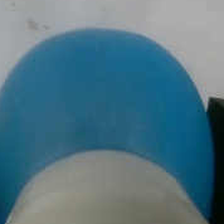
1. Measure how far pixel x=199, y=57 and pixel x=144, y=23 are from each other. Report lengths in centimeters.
Straight line: 5.0 cm.
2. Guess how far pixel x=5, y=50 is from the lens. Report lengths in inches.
It's roughly 8.0 in from the lens.
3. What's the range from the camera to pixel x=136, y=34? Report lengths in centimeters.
Approximately 19.7 cm.
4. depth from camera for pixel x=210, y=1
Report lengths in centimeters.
The depth is 21.0 cm.
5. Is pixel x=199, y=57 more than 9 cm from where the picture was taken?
Yes.
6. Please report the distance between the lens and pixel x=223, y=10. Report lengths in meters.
Looks like 0.212 m.
